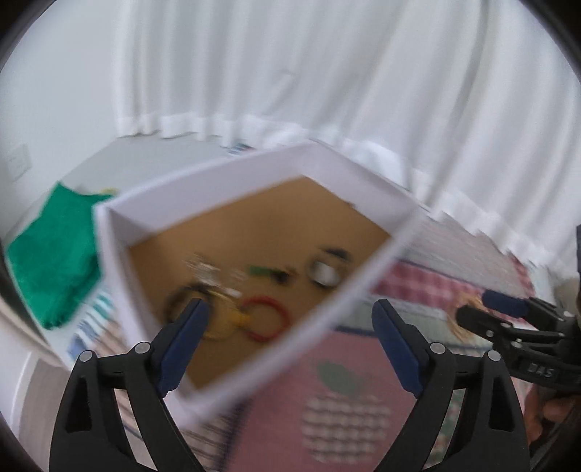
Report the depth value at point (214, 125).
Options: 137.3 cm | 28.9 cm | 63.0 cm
63.0 cm
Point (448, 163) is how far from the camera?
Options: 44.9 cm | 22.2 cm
44.9 cm
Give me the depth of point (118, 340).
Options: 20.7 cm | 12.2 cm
20.7 cm
